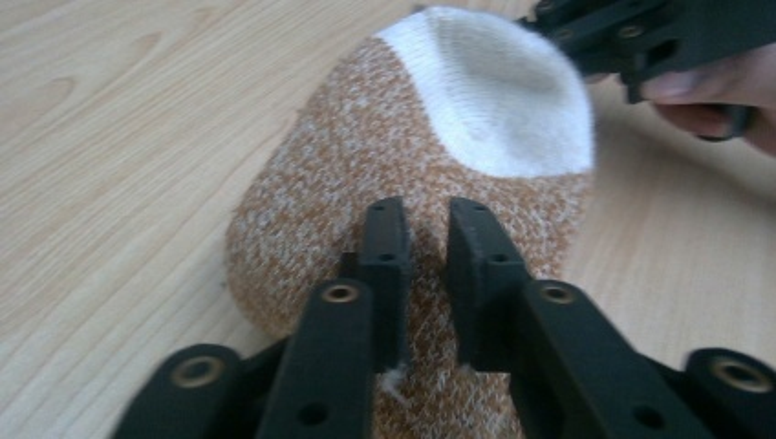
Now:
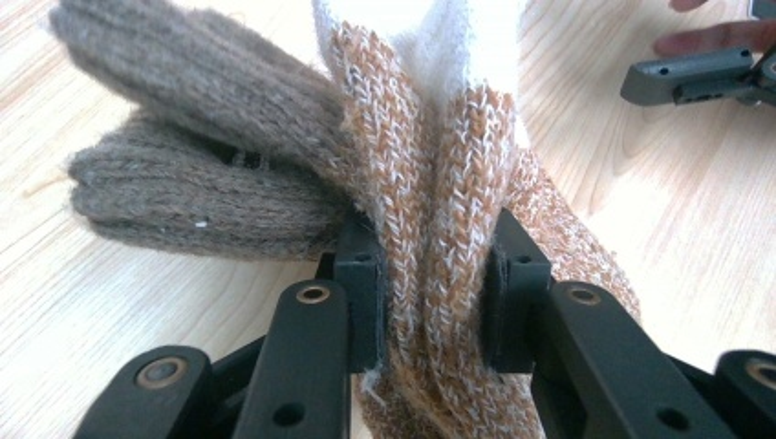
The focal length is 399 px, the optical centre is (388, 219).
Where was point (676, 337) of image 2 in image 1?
out of view
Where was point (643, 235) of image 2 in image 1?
hidden
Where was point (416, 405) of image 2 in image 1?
moved
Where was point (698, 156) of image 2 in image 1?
[625, 221]
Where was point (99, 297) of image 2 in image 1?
out of view
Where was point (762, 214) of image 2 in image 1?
[717, 289]
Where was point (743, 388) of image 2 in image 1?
on the gripper
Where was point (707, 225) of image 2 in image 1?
[652, 305]
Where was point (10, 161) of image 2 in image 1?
out of view
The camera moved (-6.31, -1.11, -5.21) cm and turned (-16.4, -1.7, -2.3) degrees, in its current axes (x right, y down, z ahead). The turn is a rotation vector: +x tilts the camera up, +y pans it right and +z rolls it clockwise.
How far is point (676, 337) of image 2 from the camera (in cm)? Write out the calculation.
In image 1: out of view, so can't triangulate
Depth ≈ 20.8 cm
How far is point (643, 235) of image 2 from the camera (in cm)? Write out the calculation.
In image 1: hidden, so can't triangulate
Depth ≈ 22.1 cm
